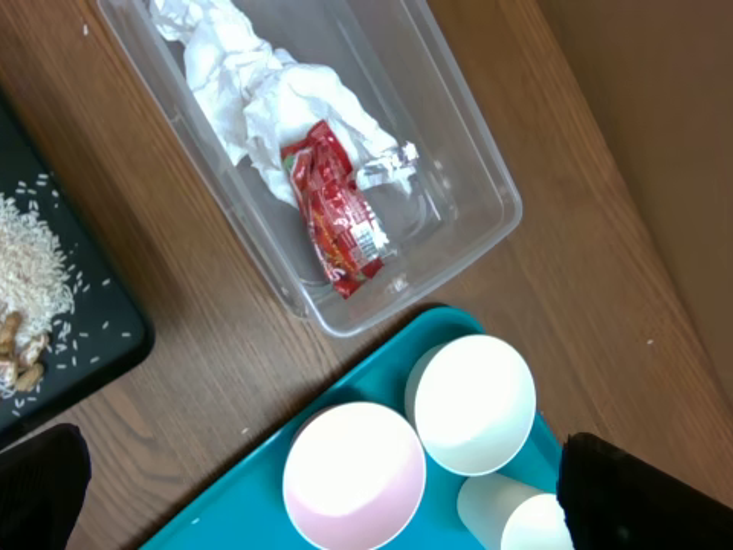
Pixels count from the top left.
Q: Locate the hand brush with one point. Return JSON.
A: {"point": null}
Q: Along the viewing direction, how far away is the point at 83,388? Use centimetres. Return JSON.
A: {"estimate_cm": 36.1}
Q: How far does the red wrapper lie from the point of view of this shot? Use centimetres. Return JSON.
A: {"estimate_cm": 39.8}
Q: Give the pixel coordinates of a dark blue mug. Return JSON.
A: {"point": null}
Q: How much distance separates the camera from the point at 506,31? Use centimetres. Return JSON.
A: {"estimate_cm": 51.6}
